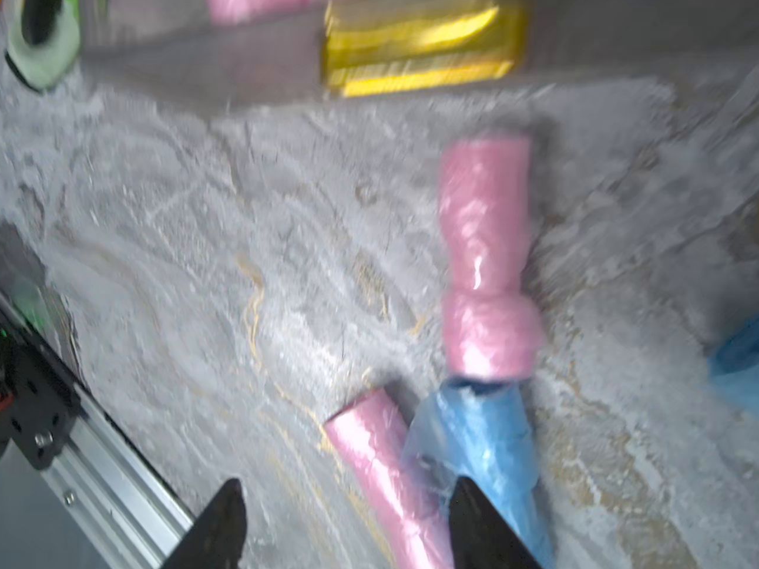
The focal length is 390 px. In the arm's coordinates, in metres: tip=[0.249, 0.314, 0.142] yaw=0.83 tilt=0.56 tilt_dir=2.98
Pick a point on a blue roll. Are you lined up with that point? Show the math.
Blue roll: at (482, 444)
Going straight down, the gripper lands at: (431, 373)
Offset right in the picture ≈ 0.028 m
Offset up in the picture ≈ -0.020 m
Picture right, in the arm's axes = (cos(yaw), sin(yaw)) = (cos(0.83), sin(0.83)) = (0.675, 0.738)
Picture up, in the arm's axes = (-sin(yaw), cos(yaw)) = (-0.738, 0.675)
Move = offset right * picture right + offset up * picture up = 0.028 * (0.675, 0.738) + (-0.020) * (-0.738, 0.675) = (0.034, 0.007) m
Goal = tip + move = (0.249, 0.314) + (0.034, 0.007) = (0.283, 0.321) m
Distance to move = sqrt(0.034^2 + 0.007^2) = 0.035 m
Lined up (within 0.02 m)? 0.035 >= 0.02, so no
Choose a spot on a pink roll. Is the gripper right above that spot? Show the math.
Pink roll: at (389, 494)
Going straight down, the gripper lands at: (431, 373)
Offset right in the picture ≈ -0.017 m
Offset up in the picture ≈ -0.053 m
Picture right, in the arm's axes = (cos(yaw), sin(yaw)) = (cos(0.83), sin(0.83)) = (0.675, 0.738)
Picture up, in the arm's axes = (-sin(yaw), cos(yaw)) = (-0.738, 0.675)
Move = offset right * picture right + offset up * picture up = -0.017 * (0.675, 0.738) + (-0.053) * (-0.738, 0.675) = (0.028, -0.048) m
Goal = tip + move = (0.249, 0.314) + (0.028, -0.048) = (0.277, 0.266) m
Distance to move = sqrt(0.028^2 + (-0.048)^2) = 0.056 m
Lined up (within 0.02 m)? 0.056 >= 0.02, so no
